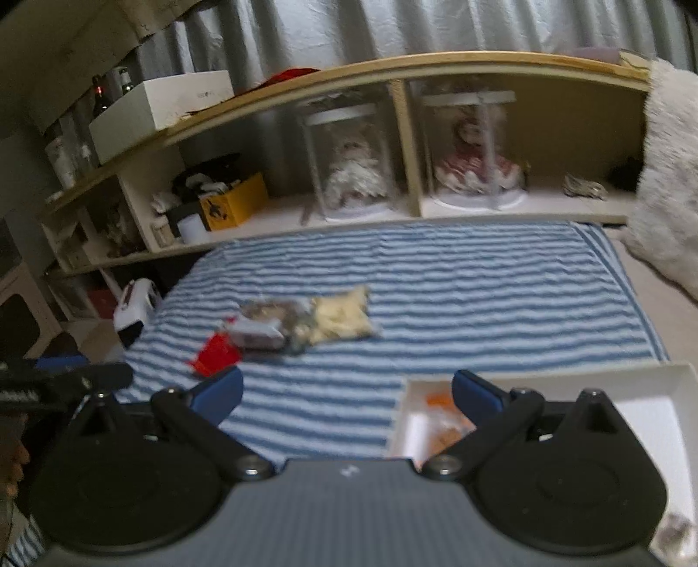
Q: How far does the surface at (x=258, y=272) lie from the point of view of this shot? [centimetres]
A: It's roughly 53.8 centimetres from the lens.
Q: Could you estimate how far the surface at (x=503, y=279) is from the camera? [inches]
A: About 16.0 inches from the camera.
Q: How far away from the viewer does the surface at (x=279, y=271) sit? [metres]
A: Its depth is about 0.527 metres.
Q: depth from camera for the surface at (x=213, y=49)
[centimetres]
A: It's about 69.6 centimetres away.
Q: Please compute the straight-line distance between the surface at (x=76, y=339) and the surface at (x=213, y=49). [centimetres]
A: Looks like 126.6 centimetres.
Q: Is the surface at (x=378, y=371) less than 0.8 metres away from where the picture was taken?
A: yes
